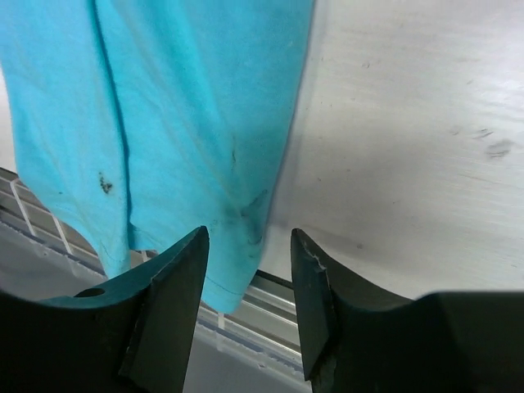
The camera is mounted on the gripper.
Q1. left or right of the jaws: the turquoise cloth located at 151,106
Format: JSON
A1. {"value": "left"}

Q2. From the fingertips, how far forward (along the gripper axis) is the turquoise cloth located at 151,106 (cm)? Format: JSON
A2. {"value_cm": 5.1}

